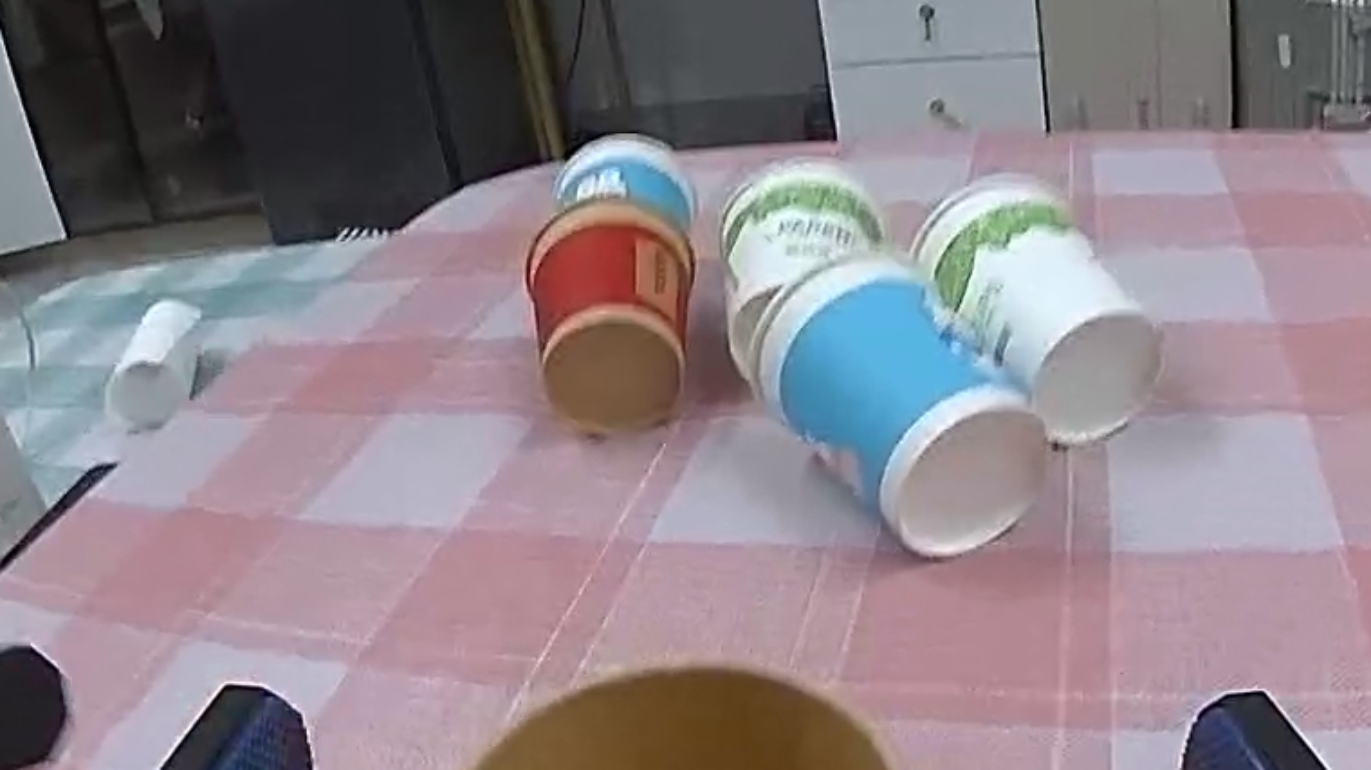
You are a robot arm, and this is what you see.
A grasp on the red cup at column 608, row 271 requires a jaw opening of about 60 millimetres.
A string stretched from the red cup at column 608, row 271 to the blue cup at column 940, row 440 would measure 175 millimetres.
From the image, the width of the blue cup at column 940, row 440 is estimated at 52 millimetres.
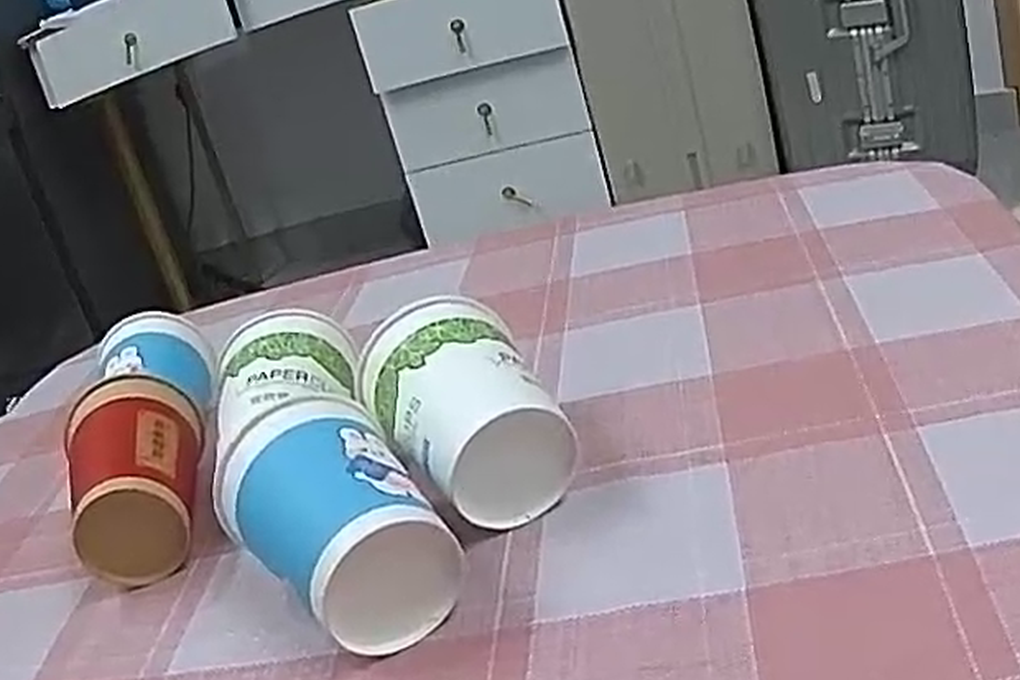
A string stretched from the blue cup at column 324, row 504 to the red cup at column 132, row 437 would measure 152 millimetres.
